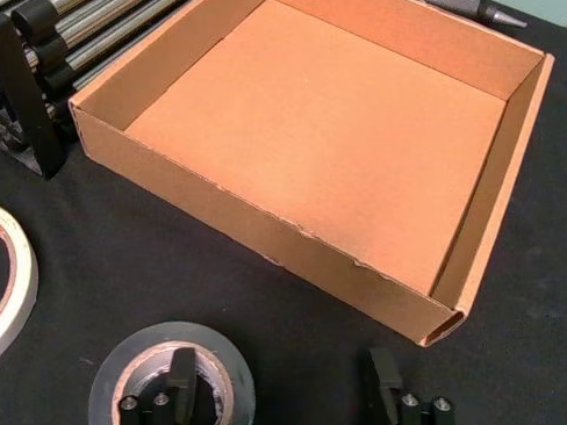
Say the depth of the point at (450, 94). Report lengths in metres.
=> about 0.312 meters
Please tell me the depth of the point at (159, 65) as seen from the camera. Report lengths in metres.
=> about 0.260 meters
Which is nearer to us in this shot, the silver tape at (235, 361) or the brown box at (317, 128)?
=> the silver tape
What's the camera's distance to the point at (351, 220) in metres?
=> about 0.243 meters
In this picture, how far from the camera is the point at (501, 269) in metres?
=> about 0.240 meters
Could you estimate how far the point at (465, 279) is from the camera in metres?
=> about 0.187 meters
